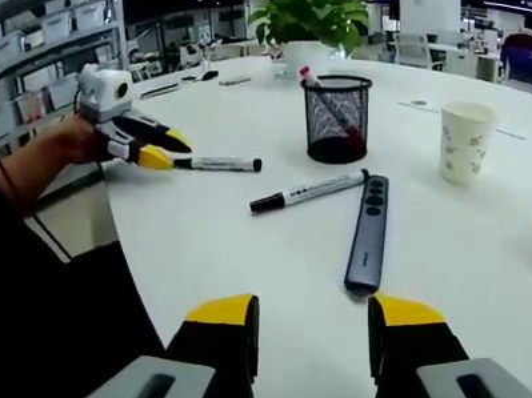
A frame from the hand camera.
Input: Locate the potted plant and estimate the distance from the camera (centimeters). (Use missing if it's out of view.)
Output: (311, 17), 72 cm
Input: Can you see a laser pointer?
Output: yes
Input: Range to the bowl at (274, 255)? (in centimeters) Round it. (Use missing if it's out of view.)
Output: missing
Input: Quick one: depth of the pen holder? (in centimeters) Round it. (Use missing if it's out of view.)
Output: 33
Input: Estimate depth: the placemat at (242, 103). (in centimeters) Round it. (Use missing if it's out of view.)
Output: missing
